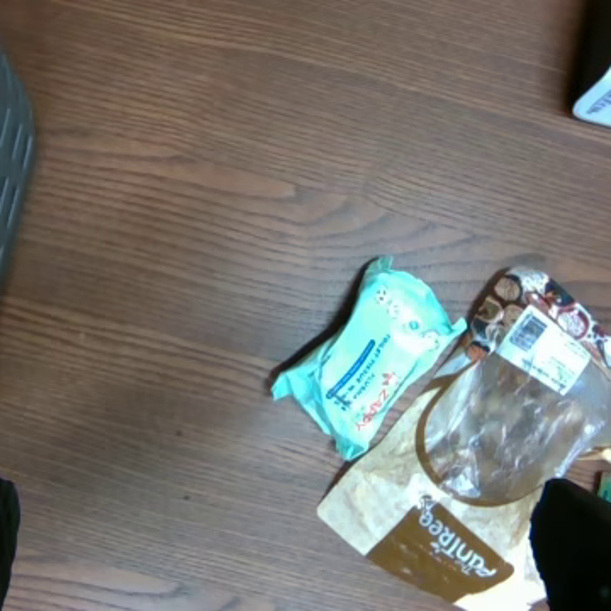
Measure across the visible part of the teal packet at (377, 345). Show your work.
True size ≈ 11.5 cm
Opposite edges: (316, 420), (426, 286)
Size in pixels = √((426 - 316)² + (420 - 286)²) = 173 px
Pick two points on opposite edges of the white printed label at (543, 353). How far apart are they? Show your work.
True size ≈ 3.6 cm
Opposite edges: (529, 374), (561, 330)
Size in pixels = √((561 - 529)² + (374 - 330)²) = 54 px
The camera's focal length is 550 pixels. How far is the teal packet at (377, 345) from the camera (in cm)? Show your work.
Distance = focal length × true size / size in pixels = 550 × 11.5 / 173 = 36.6 cm
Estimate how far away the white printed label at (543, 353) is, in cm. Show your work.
Distance = focal length × true size / size in pixels = 550 × 3.6 / 54 = 36.7 cm
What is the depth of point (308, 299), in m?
0.385
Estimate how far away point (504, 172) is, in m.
0.397
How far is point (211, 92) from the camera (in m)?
0.385
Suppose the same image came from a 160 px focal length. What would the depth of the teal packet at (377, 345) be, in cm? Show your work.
Distance = focal length × true size / size in pixels = 160 × 11.5 / 173 = 10.6 cm
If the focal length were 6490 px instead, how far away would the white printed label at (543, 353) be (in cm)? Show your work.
Distance = focal length × true size / size in pixels = 6490 × 3.6 / 54 = 432.7 cm
